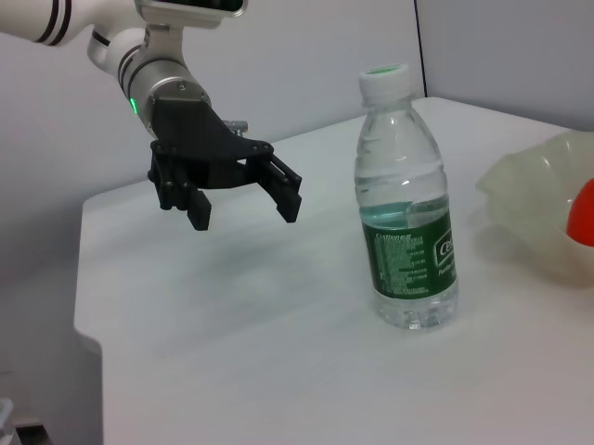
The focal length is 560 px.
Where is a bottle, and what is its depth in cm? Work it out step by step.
Pixel: (401, 183)
Edge pixels: (381, 68), (424, 327)
Apparent size = √((424 - 381)² + (327 - 68)²) = 263 px
Real size ≈ 17.9 cm
Depth = focal length · real size / apparent size = 560 · 17.9 / 263 = 38.1 cm
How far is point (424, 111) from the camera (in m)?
0.90
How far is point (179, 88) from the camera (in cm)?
42.6
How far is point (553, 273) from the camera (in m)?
0.42
